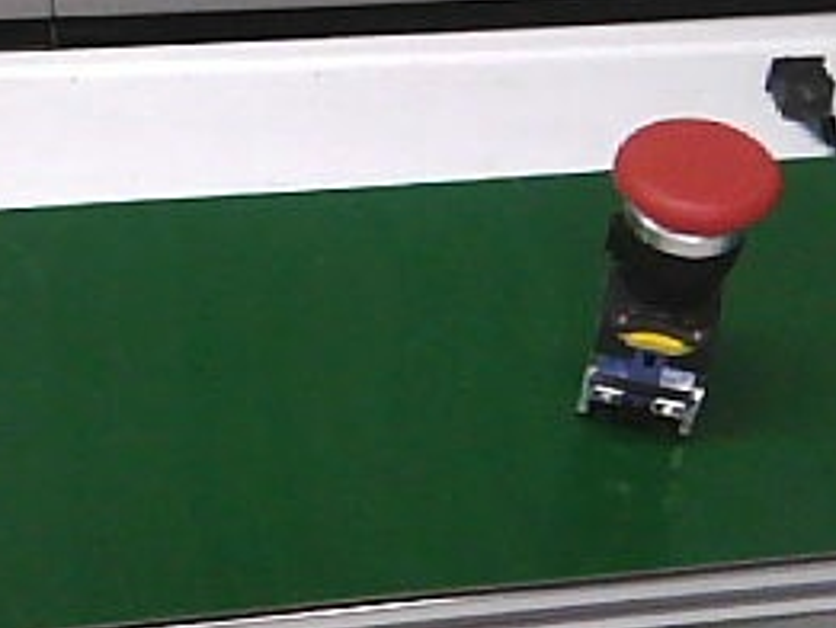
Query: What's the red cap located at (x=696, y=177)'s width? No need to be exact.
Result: ~4 centimeters
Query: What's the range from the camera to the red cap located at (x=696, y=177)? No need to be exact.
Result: ~36 centimeters
